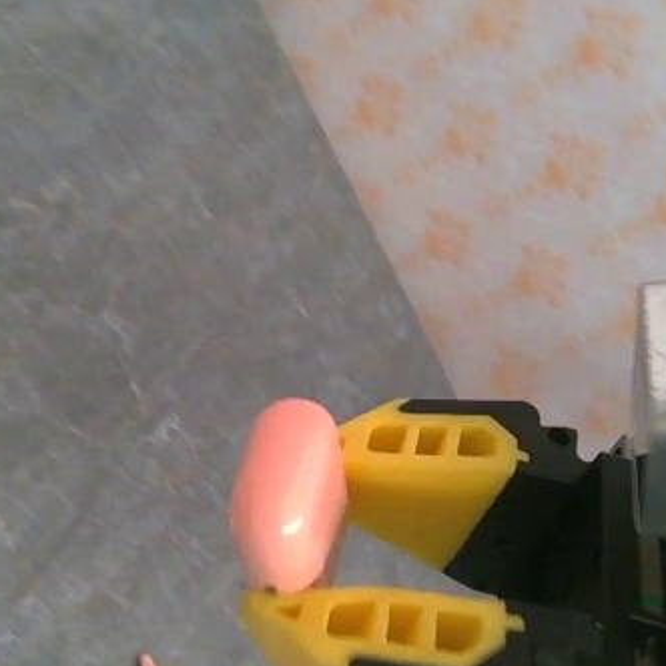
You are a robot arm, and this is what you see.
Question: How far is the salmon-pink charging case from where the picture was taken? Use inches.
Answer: 7.2 inches

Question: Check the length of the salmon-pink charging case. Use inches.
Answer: 1.8 inches

